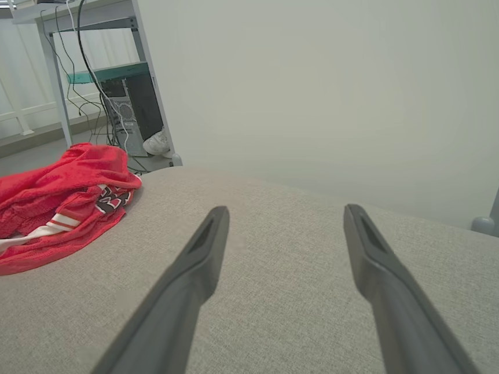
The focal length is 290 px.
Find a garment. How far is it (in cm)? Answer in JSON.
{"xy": [48, 209], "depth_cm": 35.5}
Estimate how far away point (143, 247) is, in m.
0.35
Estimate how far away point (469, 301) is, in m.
0.26
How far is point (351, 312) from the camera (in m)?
0.25
